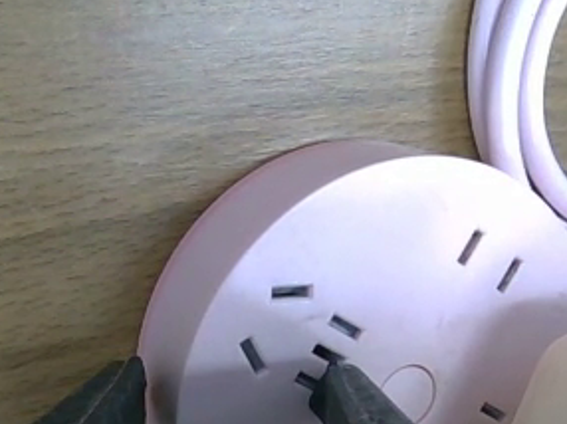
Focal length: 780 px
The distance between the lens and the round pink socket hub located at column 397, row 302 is 0.151 m.
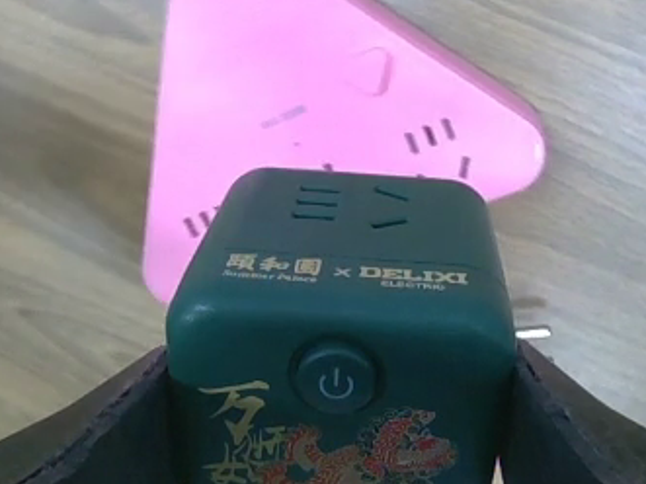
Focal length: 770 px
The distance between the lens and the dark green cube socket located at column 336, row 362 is 0.120 m.
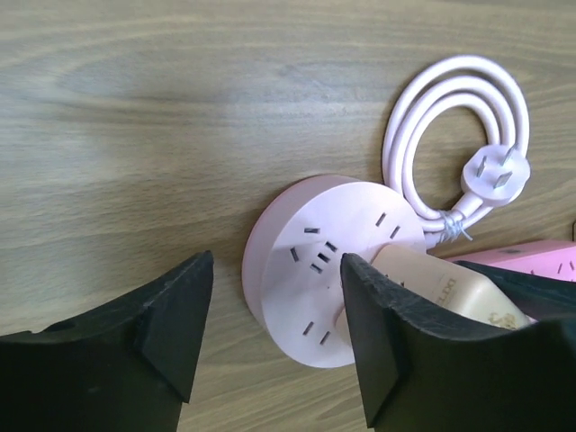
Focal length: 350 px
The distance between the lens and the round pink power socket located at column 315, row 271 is 0.168 m.
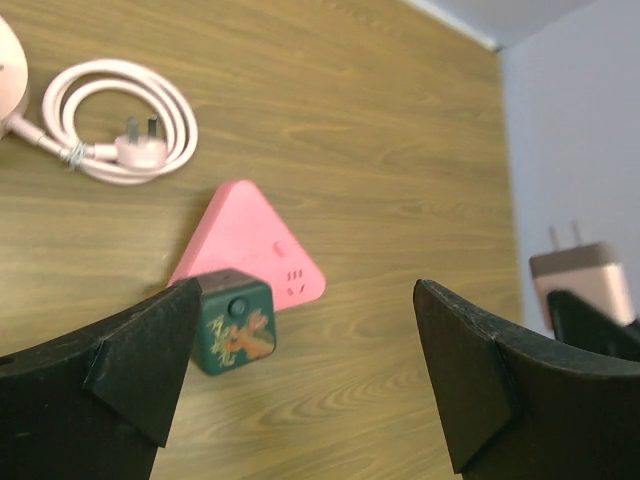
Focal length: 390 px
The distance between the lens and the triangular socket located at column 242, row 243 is 0.323 m.
